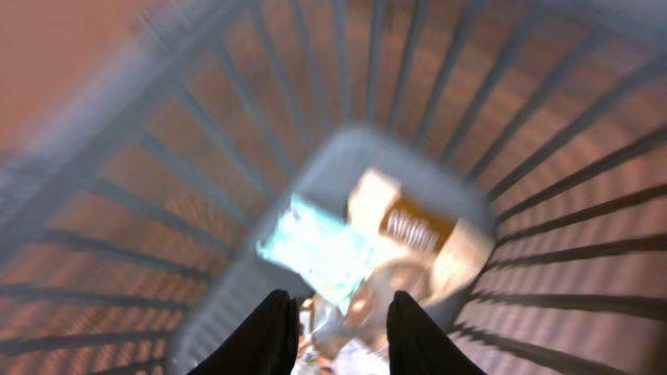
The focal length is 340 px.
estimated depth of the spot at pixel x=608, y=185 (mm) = 227
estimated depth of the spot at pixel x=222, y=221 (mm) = 323
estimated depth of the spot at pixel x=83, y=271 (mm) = 216
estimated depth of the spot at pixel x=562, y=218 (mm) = 263
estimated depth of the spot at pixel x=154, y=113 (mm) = 200
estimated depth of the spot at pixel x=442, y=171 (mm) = 389
